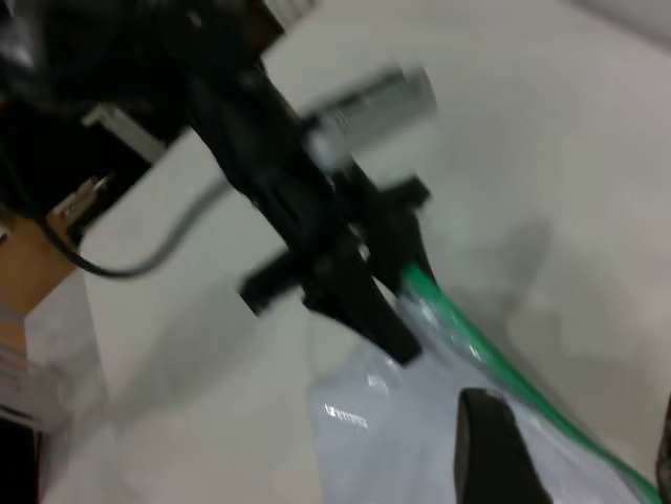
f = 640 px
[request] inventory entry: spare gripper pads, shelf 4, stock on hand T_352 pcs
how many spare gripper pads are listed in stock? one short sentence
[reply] the entry lists T_352 pcs in stock.
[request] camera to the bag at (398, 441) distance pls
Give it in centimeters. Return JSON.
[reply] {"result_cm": 46.1}
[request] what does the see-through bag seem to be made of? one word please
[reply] plastic
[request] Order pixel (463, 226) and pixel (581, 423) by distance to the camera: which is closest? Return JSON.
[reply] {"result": "pixel (581, 423)"}
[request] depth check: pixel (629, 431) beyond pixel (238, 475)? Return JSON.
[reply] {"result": false}
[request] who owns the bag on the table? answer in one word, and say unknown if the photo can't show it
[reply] unknown
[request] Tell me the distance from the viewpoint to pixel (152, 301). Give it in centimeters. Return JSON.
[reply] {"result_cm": 72.0}
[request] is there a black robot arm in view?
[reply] yes, there's a black robot arm reaching in from the upper left.
